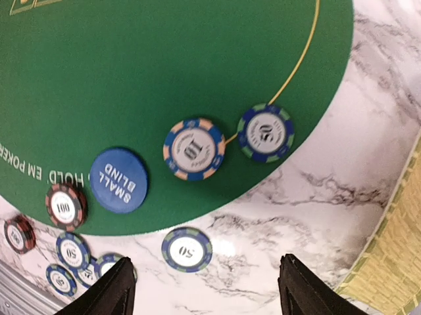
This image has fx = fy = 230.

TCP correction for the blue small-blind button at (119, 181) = Left: 63 millimeters, up: 2 millimeters.
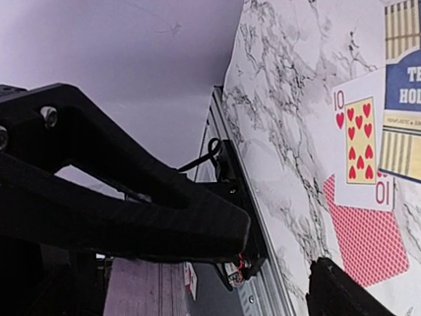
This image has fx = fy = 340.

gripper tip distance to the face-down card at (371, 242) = 149 millimeters.
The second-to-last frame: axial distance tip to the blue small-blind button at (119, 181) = 72 millimeters.
